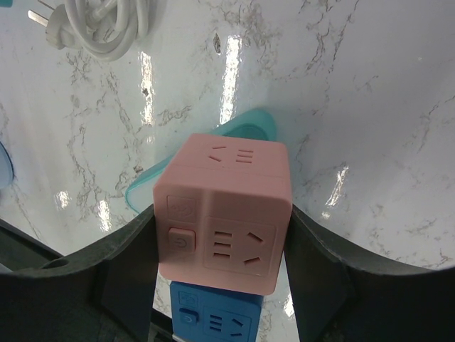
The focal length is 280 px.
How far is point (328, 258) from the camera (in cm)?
8.0
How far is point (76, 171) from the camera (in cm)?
33.8
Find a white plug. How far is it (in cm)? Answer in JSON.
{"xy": [44, 20], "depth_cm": 21.6}
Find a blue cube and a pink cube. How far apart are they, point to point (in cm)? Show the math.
Blue cube: pixel (217, 317), depth ≈ 17.2 cm
Pink cube: pixel (224, 210), depth ≈ 11.7 cm
Offset in the image plane ≈ 7.4 cm
Depth offset = 17.2 - 11.7 = 5.5 cm
Straight-line distance = √(offset in the image plane² + depth offset²) = √(7.4² + 5.5²) = 9.2 cm
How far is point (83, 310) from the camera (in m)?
0.064
